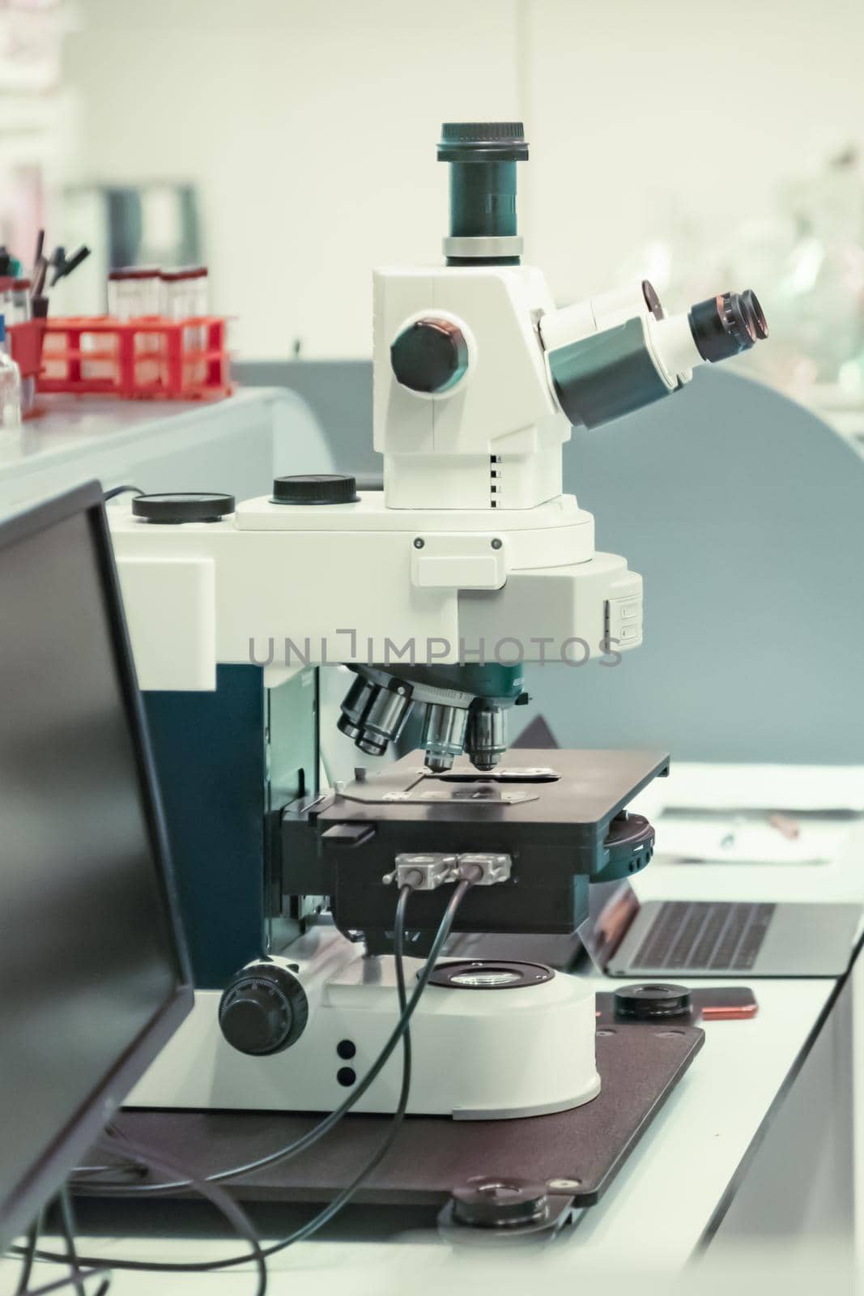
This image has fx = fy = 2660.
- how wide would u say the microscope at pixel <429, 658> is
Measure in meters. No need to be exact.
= 0.3
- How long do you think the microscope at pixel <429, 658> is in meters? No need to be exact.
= 0.6
